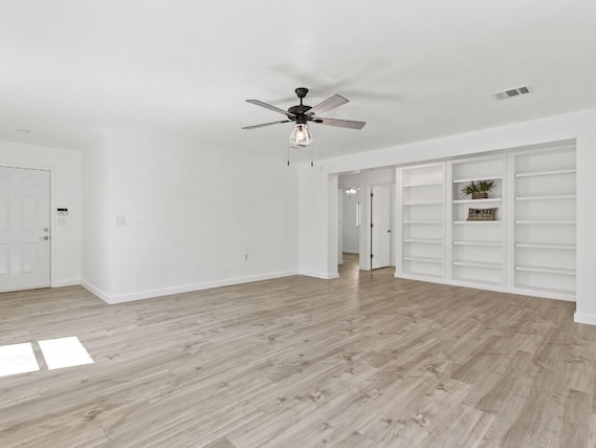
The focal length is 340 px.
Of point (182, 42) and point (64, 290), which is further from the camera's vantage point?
point (64, 290)

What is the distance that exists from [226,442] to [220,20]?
2.56 m

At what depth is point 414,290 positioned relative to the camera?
5.90 m

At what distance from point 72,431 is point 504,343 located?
11.9ft

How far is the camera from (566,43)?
252cm

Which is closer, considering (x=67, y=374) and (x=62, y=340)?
(x=67, y=374)

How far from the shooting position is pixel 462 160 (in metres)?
6.02

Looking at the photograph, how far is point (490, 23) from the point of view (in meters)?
2.26

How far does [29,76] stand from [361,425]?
3898 millimetres

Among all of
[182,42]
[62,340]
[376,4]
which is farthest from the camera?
[62,340]

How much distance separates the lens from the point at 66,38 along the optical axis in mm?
2350

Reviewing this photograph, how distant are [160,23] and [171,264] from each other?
12.9 feet

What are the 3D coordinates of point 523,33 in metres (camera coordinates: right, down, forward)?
(1.57, -1.33, 2.38)

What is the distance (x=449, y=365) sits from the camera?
2.85 m

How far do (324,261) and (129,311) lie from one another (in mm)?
3853

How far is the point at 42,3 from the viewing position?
198cm

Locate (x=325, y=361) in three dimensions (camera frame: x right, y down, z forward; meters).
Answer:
(0.23, 1.19, 2.91)

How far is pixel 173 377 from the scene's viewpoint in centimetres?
260

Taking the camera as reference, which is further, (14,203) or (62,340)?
(14,203)

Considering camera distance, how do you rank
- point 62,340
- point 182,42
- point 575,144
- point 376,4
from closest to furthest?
1. point 376,4
2. point 182,42
3. point 62,340
4. point 575,144

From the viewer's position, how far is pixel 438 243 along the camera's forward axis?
22.6 feet

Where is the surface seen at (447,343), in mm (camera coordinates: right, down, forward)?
(1480, 1181, 3348)

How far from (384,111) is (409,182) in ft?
12.0
